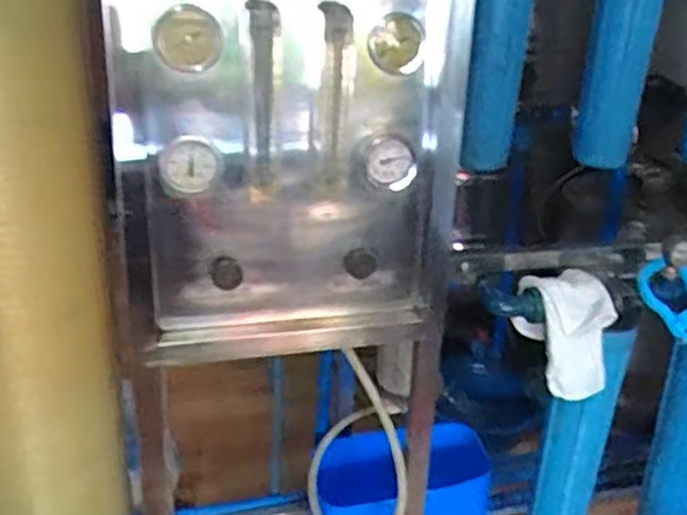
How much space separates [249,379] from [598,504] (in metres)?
1.114

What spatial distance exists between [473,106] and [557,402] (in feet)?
1.741

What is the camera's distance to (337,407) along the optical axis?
1.563 metres

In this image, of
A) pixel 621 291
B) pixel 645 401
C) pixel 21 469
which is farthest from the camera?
pixel 645 401

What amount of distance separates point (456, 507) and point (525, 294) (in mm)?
489

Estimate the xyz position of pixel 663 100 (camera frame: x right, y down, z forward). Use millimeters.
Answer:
(818, -401, 1806)

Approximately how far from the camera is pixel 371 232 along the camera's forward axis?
94.7 centimetres

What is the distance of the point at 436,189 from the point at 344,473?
29.68 inches

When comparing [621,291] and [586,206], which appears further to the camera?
[586,206]

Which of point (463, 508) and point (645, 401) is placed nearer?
point (463, 508)

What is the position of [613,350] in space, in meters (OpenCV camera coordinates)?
(0.430, 0.149, 1.154)

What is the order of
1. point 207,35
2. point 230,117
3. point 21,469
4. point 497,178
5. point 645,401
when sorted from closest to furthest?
point 207,35, point 230,117, point 21,469, point 645,401, point 497,178

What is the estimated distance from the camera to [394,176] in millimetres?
917

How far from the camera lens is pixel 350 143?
0.891m

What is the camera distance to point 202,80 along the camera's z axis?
0.811 meters

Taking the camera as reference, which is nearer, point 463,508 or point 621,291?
point 621,291

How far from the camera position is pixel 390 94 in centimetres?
88.1

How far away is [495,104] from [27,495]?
95.1 centimetres

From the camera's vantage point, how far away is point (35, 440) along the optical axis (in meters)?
1.016

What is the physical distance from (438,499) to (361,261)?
665 millimetres

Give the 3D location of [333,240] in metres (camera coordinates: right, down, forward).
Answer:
(-0.011, -0.023, 0.944)

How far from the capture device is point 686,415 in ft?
4.612

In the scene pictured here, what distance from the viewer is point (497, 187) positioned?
2.202 m
